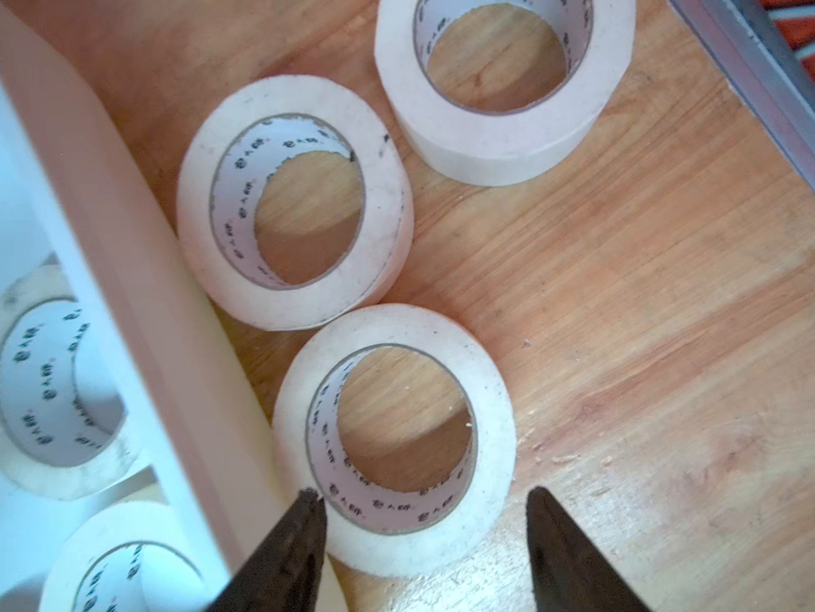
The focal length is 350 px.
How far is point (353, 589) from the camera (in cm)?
19.6
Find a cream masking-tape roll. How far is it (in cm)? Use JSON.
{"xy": [288, 116], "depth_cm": 17.5}
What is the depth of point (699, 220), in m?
0.182
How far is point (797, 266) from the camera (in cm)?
17.7
